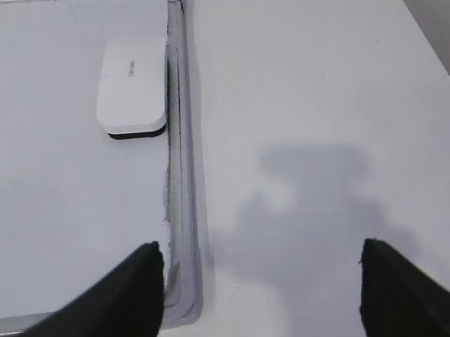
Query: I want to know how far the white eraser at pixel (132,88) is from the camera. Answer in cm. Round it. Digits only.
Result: 38
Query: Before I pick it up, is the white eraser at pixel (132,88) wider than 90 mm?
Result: nope
